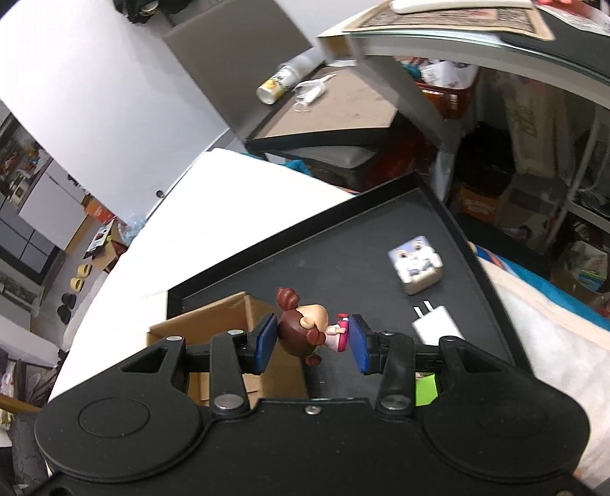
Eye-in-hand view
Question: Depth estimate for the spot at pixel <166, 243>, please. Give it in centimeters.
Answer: About 51.6 cm.

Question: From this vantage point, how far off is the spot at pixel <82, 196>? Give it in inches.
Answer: It's 71.7 in away.

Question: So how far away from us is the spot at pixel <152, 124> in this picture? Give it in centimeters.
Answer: About 118.5 cm.

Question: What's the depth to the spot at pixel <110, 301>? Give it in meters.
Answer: Roughly 0.510 m.

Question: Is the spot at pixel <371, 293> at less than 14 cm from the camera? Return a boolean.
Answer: false

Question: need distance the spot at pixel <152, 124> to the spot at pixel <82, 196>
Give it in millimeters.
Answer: Just about 1337 mm.

